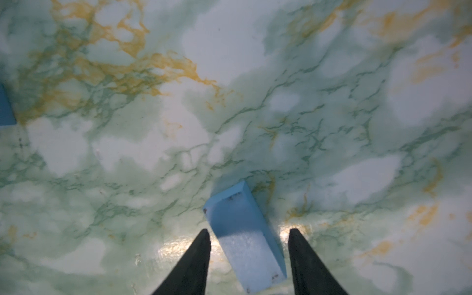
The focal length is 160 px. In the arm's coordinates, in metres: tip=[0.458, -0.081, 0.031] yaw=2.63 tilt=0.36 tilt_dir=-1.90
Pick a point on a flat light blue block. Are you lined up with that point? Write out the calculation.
Flat light blue block: pixel (237, 212)
Going straight down, the gripper lands at: (246, 238)
Gap right in the image ≈ -0.004 m
Gap up in the image ≈ 0.015 m
Image right, in the arm's axes = (cos(yaw), sin(yaw)) = (cos(2.63), sin(2.63)) = (-0.872, 0.490)
Image up, in the arm's axes = (-sin(yaw), cos(yaw)) = (-0.490, -0.872)
Move = gap right × image right + gap up × image up = -0.004 × (-0.872, 0.490) + 0.015 × (-0.490, -0.872) = (-0.004, -0.015) m
Goal = tip + move = (0.458, -0.081) + (-0.004, -0.015) = (0.454, -0.096) m
Length of the move = √((-0.004)² + (-0.015)²) = 0.016 m
Lined up (within 0.02 m)? 0.016 < 0.02, so yes
